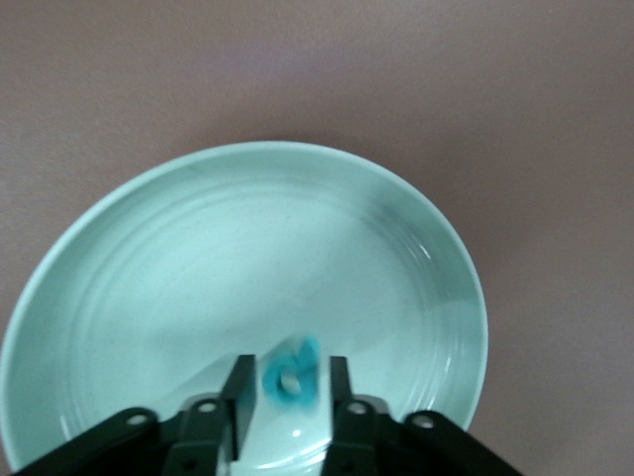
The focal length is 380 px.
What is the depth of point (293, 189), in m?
0.158
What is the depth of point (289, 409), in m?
0.174
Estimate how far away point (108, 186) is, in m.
0.153
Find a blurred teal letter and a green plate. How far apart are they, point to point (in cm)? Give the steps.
Blurred teal letter: pixel (291, 377), depth: about 17.2 cm
Green plate: pixel (249, 257), depth: about 16.5 cm
Offset in the image plane: about 5.7 cm
Depth offset = 17.2 - 16.5 = 0.7 cm
Total distance = sqrt(offset in the image plane^2 + depth offset^2) = sqrt(5.7^2 + 0.7^2) = 5.7 cm
